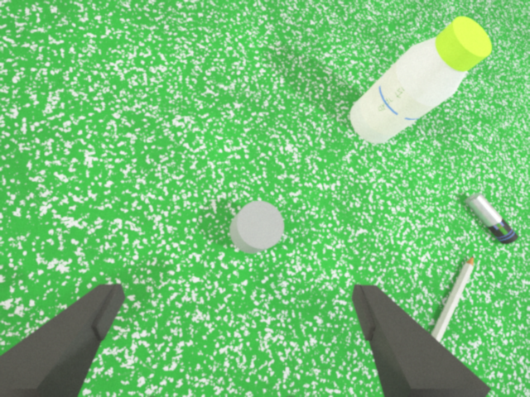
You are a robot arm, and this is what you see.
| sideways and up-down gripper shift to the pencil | 15.6 cm right / 8.7 cm down |
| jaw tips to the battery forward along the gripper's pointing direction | 12.9 cm |
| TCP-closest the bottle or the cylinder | the cylinder |
